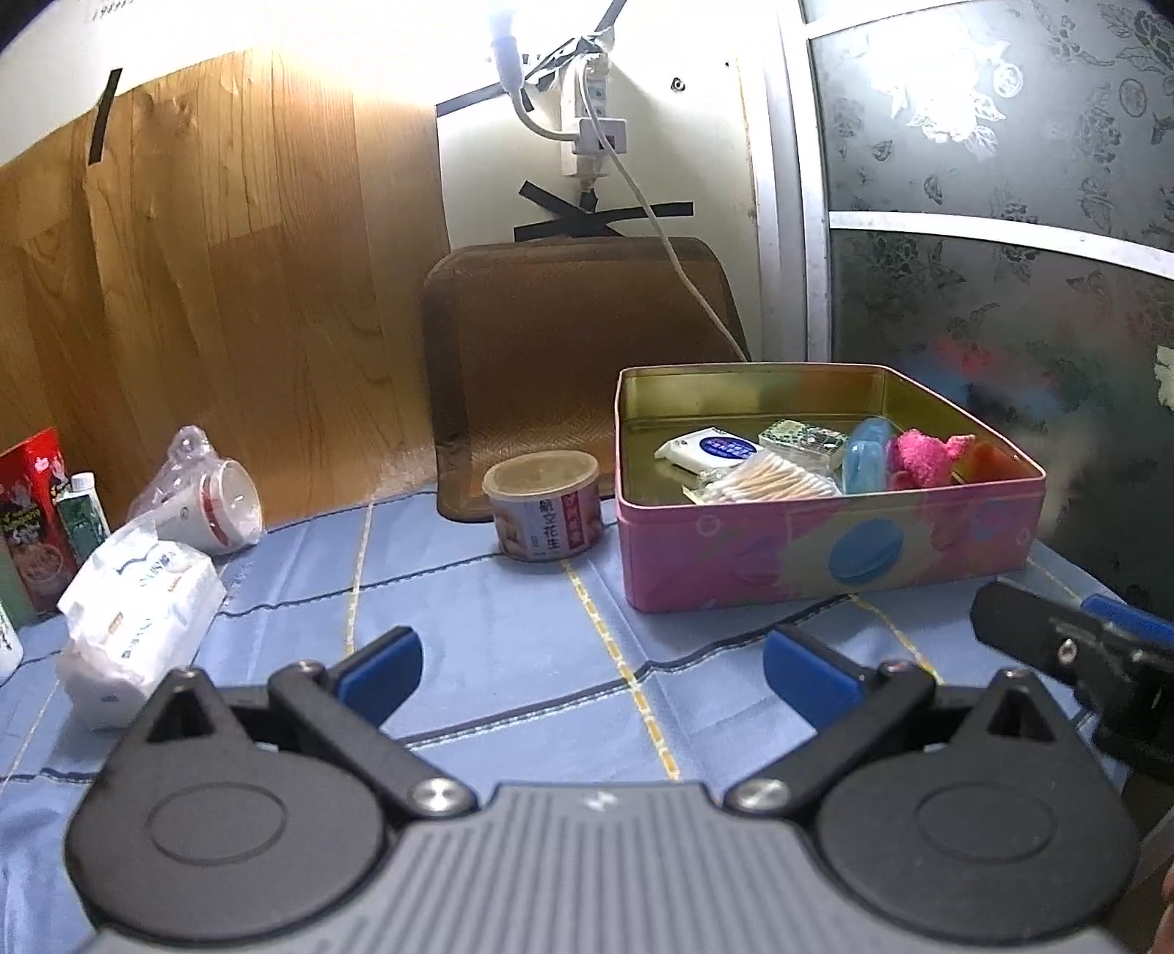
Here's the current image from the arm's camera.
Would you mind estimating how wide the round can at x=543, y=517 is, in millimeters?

I'd say 74 millimeters.

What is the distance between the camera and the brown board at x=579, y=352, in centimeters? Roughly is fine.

56 centimeters, roughly.

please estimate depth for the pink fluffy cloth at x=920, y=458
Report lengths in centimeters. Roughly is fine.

Around 37 centimeters.

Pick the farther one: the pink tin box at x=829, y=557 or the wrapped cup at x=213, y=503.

Probably the wrapped cup.

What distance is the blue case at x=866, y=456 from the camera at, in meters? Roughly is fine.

Close to 0.33 meters.

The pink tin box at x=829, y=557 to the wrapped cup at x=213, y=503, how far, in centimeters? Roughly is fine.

They're about 50 centimeters apart.

